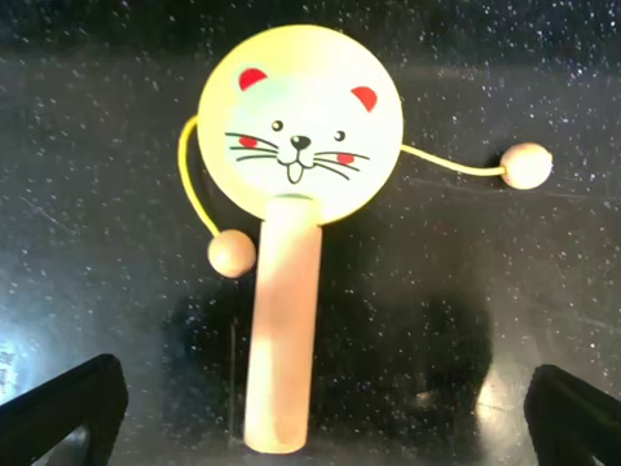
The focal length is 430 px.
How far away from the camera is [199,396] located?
0.112 metres

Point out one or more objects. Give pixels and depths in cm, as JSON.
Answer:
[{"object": "table", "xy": [588, 298], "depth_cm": 11.0}, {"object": "rattle", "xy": [291, 194], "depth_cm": 9.5}]

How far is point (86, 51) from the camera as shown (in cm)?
11.3

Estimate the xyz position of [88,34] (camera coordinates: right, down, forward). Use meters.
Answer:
(-0.058, -0.052, 0.113)

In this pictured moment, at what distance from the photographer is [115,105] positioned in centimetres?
11.3

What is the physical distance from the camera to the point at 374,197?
0.365 ft

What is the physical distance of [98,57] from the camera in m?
0.113

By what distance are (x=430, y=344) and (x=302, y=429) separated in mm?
40

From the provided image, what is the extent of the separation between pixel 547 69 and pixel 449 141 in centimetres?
3.3

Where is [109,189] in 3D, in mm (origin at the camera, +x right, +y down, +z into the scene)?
(-52, -11, 112)

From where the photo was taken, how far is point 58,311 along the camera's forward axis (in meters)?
0.112

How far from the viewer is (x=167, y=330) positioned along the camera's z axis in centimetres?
11.2

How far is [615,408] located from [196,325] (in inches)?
3.66

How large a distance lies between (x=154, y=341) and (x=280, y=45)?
0.080m

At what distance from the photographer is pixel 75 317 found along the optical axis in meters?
0.112
